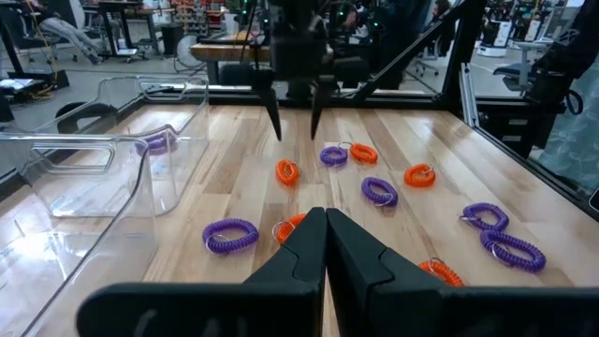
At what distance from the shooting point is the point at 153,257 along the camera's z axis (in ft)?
0.939

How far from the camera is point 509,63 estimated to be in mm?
3081

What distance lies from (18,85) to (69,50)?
102.7 cm

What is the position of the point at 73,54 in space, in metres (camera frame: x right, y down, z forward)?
(-2.847, -1.459, 3.730)

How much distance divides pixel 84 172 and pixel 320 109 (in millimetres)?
272

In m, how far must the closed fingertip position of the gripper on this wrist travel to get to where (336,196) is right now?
0.281

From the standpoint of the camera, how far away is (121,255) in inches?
11.20

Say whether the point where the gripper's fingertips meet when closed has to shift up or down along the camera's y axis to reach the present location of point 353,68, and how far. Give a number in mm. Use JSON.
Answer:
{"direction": "up", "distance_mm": 145}

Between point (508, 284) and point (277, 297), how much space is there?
1.022 feet

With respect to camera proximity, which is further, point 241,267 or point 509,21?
point 509,21

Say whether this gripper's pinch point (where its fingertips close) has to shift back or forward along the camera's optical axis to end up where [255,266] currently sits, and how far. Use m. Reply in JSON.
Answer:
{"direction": "forward", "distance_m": 0.171}

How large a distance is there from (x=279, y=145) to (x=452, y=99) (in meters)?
0.436

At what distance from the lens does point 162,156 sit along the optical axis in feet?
1.430

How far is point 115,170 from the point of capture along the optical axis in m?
0.296

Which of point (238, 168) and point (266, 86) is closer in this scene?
point (266, 86)

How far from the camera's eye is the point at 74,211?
0.331m

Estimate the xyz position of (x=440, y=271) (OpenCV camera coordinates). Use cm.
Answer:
(12.4, 8.9, 27.1)

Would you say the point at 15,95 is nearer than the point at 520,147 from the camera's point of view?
No

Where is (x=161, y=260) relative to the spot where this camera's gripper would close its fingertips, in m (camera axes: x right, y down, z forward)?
(-0.142, 0.064, 0.173)

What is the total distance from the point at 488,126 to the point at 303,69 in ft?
1.924

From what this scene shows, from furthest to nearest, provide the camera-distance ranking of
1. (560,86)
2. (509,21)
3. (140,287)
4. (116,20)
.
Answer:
1. (116,20)
2. (509,21)
3. (560,86)
4. (140,287)

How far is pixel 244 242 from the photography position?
0.300m

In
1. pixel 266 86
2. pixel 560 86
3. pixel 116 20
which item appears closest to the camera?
pixel 266 86

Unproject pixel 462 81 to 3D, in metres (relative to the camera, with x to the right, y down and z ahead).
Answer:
(0.349, -0.196, 0.654)

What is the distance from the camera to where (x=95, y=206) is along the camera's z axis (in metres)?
0.327

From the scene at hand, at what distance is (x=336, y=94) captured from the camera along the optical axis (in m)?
0.724

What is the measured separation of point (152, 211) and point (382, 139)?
40.0 centimetres
